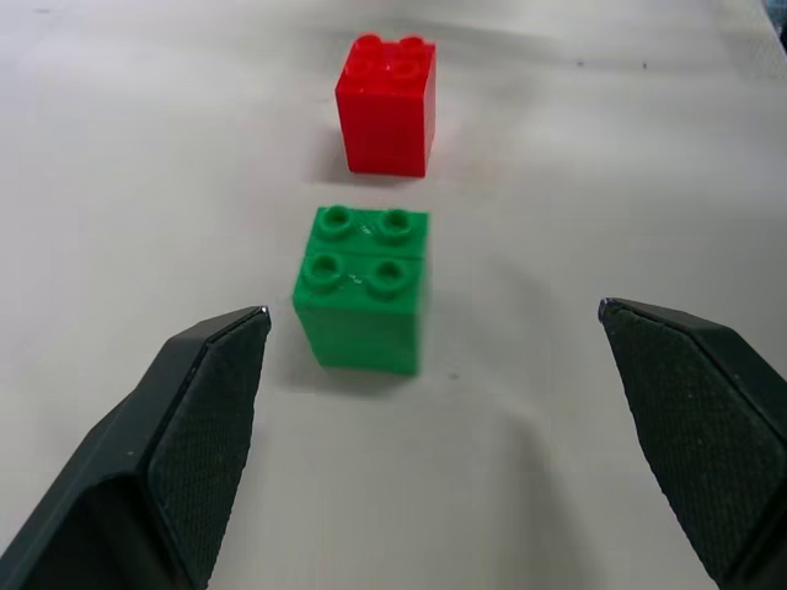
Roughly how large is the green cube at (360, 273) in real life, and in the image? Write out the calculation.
True size: about 4.2 cm
Opposite edges: (352, 367), (367, 210)
Apparent size = sqrt((367 - 352)^2 + (367 - 210)^2) = 158 px
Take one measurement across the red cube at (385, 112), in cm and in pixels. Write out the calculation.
True size: about 4.4 cm
Opposite edges: (385, 42), (385, 173)
Apparent size = 173 - 42 = 131 px
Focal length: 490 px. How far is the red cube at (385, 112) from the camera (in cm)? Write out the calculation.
Distance = focal length * true size / apparent size = 490 * 4.4 / 131 = 16.5 cm
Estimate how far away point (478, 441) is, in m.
0.122
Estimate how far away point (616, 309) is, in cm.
9.6
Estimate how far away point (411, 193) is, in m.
0.174
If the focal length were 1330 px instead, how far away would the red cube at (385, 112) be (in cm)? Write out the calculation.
Distance = focal length * true size / apparent size = 1330 * 4.4 / 131 = 44.7 cm
